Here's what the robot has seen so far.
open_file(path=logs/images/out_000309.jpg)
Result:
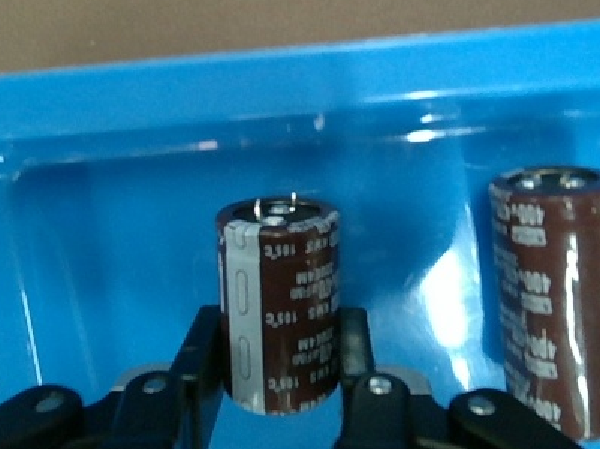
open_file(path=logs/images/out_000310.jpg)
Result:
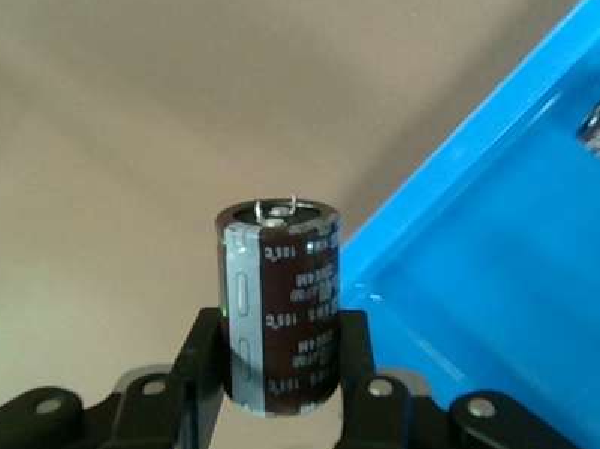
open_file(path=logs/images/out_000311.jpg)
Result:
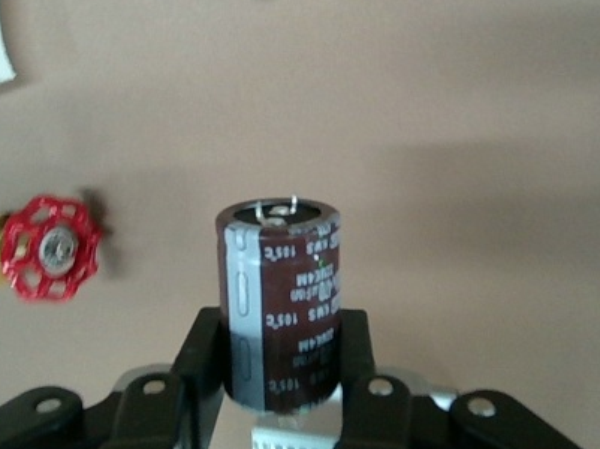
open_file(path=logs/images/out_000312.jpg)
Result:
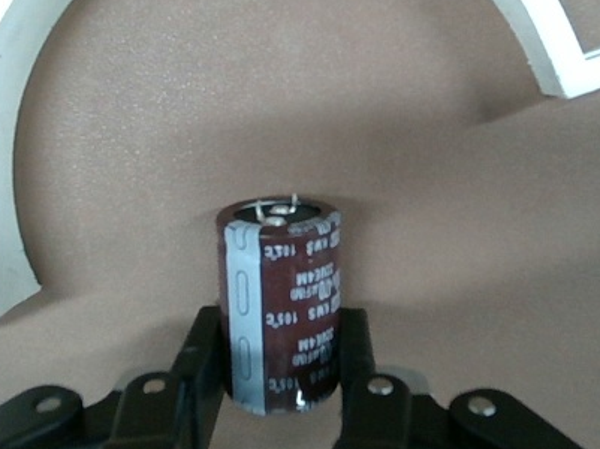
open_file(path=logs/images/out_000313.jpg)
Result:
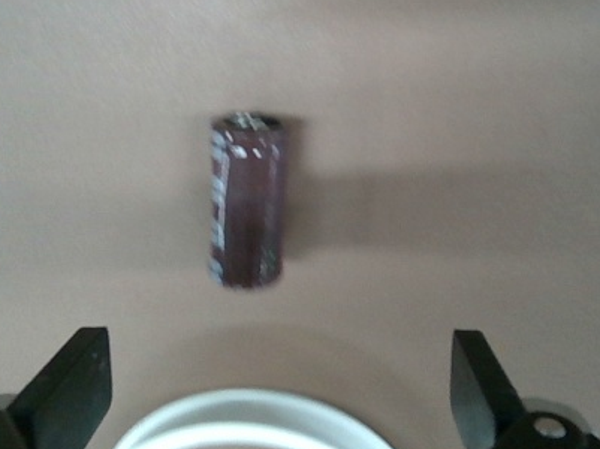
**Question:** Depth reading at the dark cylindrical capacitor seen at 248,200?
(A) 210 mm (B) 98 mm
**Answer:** (A) 210 mm

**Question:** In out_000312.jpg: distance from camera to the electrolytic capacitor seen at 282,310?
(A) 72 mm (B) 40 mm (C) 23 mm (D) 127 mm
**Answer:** (D) 127 mm

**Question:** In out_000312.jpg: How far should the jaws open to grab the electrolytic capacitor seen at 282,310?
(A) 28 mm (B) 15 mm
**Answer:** (A) 28 mm

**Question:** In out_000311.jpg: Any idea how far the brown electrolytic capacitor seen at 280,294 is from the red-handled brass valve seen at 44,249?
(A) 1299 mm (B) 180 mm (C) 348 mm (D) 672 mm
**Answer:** (B) 180 mm

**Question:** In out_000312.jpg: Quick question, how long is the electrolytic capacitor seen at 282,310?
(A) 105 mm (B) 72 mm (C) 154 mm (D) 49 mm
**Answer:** (D) 49 mm

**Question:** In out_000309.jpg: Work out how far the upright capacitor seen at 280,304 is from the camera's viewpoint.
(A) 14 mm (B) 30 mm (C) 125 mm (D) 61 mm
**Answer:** (C) 125 mm

